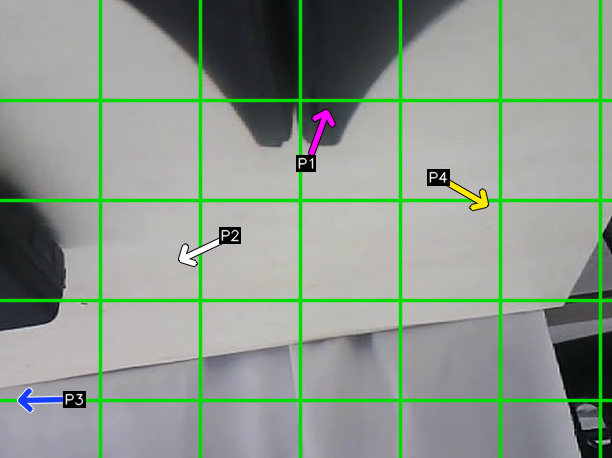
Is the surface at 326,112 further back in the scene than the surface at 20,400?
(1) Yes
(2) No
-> (2) No
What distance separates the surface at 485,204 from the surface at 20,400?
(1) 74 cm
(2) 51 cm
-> (2) 51 cm
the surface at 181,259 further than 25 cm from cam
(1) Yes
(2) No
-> (1) Yes
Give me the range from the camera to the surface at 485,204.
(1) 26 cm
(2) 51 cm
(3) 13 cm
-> (2) 51 cm
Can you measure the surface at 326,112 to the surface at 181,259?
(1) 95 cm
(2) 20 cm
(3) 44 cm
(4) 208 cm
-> (3) 44 cm
